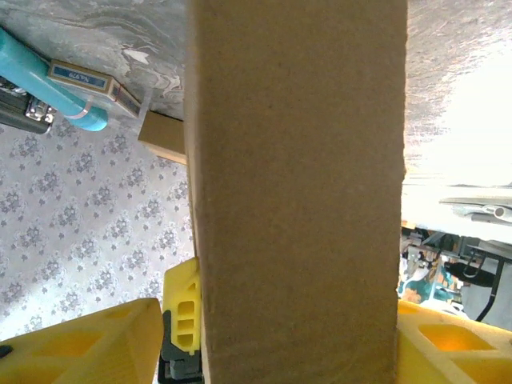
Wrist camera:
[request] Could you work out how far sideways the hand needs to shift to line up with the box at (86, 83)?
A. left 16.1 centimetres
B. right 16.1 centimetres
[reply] A. left 16.1 centimetres
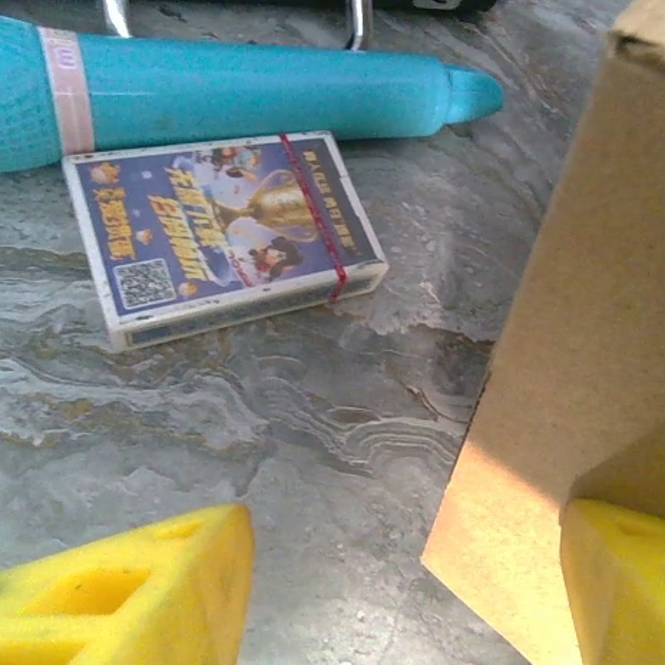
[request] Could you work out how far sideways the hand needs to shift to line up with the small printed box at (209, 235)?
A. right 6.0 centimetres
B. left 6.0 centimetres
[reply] B. left 6.0 centimetres
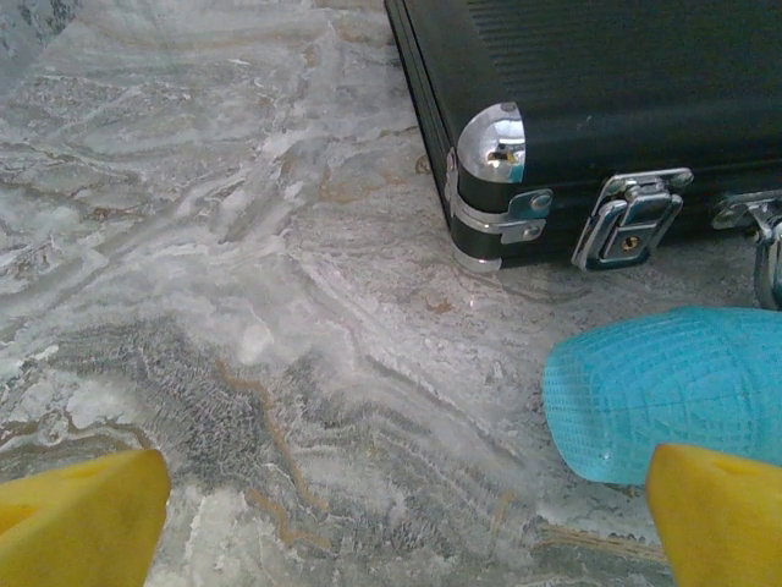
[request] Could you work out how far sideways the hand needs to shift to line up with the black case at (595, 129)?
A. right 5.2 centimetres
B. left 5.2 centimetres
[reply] A. right 5.2 centimetres
